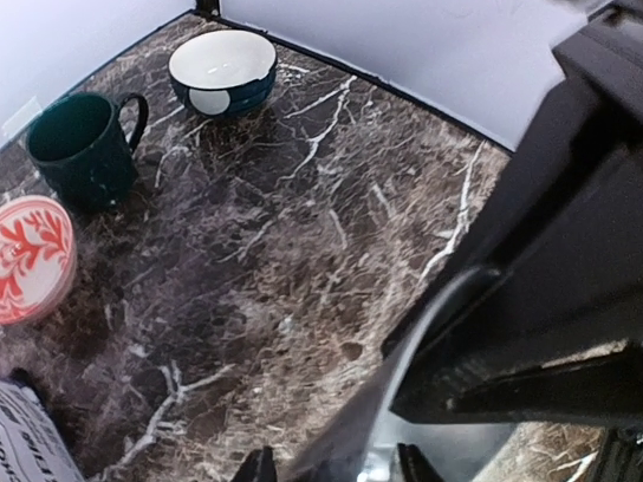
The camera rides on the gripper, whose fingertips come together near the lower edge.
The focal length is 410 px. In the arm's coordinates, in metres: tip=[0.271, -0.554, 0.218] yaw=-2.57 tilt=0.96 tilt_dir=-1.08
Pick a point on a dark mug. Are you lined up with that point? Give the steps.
Dark mug: pixel (95, 148)
Going straight down, the gripper lands at: (335, 464)
Offset right in the picture ~ -0.176 m
Offset up in the picture ~ 0.216 m
Picture right, in the arm's axes = (cos(yaw), sin(yaw)) = (cos(-2.57), sin(-2.57)) = (-0.841, -0.541)
Picture up, in the arm's axes = (-sin(yaw), cos(yaw)) = (0.541, -0.841)
Move = offset right * picture right + offset up * picture up = -0.176 * (-0.841, -0.541) + 0.216 * (0.541, -0.841) = (0.265, -0.086) m
Goal = tip + move = (0.271, -0.554) + (0.265, -0.086) = (0.536, -0.640) m
Distance to move = sqrt(0.265**2 + (-0.086)**2) = 0.279 m
Lined up (within 0.02 m)? 0.279 >= 0.02, so no
